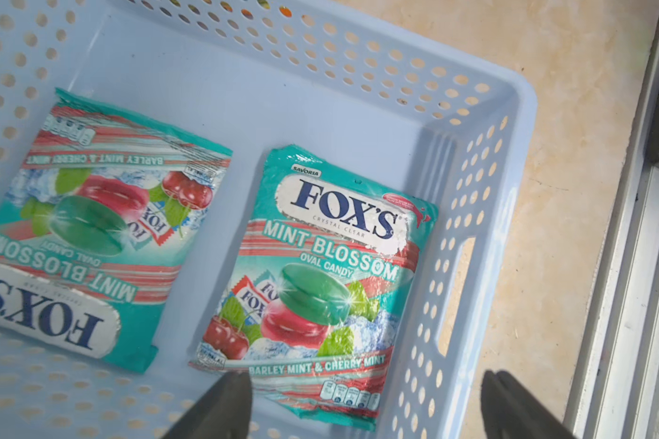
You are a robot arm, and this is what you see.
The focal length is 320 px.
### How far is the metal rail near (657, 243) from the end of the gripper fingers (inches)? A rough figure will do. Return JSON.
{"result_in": 12}

